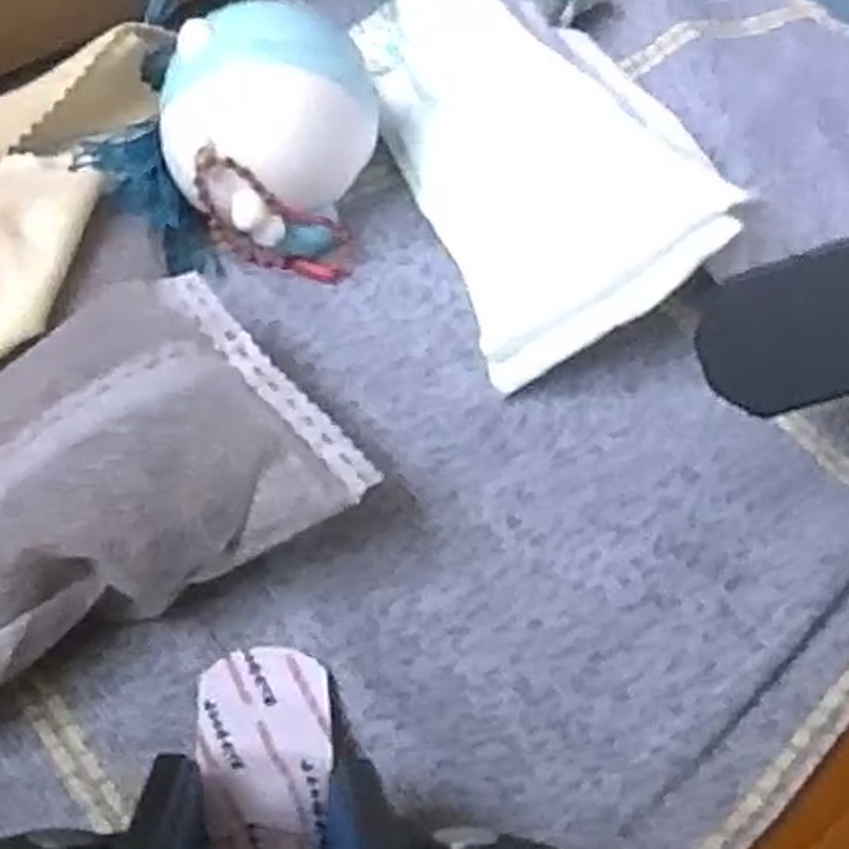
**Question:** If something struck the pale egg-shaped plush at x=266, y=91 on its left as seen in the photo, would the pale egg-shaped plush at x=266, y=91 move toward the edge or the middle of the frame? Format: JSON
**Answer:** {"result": "the middle"}

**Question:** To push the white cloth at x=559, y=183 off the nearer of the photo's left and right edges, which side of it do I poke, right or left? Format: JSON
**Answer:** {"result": "left"}

